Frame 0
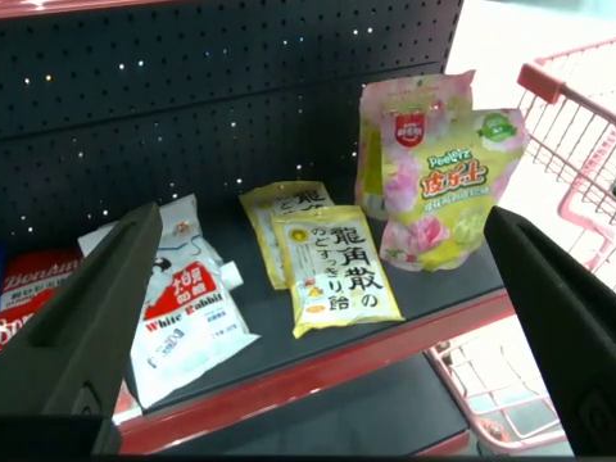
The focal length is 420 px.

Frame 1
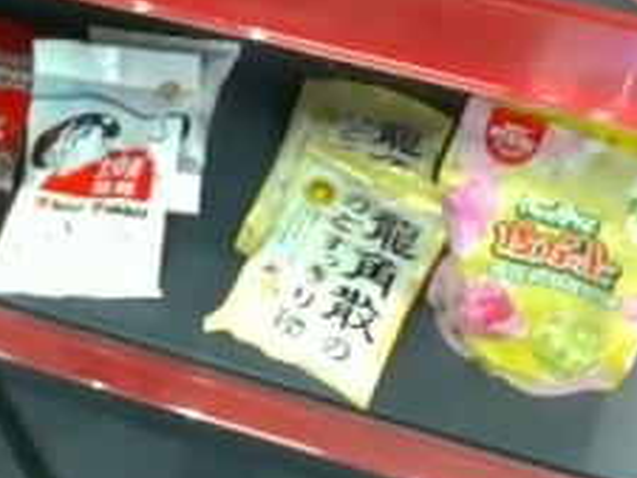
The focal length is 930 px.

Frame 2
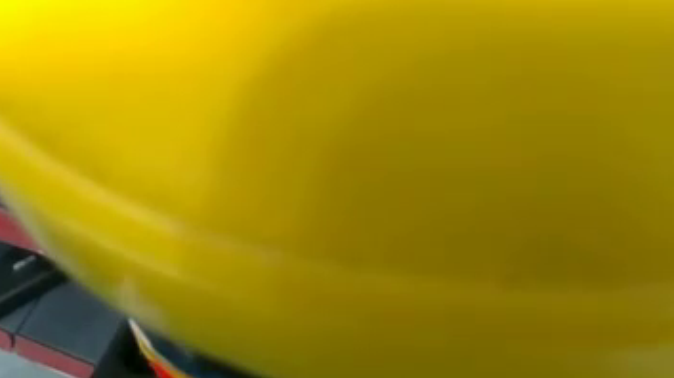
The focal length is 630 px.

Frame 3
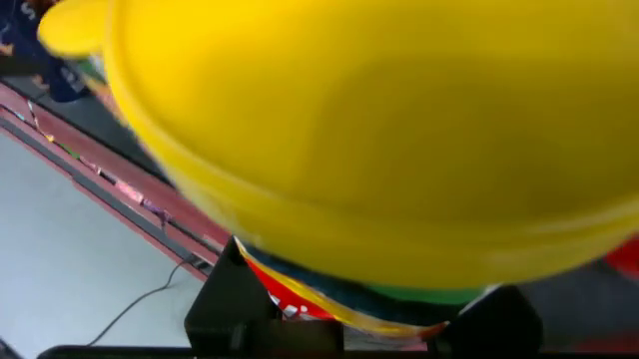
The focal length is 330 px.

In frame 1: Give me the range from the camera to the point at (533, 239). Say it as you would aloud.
six hundred thirteen millimetres
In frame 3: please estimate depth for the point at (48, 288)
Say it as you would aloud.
one thousand three hundred fifty-five millimetres
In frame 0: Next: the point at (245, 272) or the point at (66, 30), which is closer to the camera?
the point at (66, 30)
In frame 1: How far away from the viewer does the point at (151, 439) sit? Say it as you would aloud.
one thousand sixty-two millimetres
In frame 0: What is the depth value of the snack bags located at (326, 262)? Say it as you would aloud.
five hundred thirty-six millimetres
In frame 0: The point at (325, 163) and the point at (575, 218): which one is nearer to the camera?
the point at (575, 218)
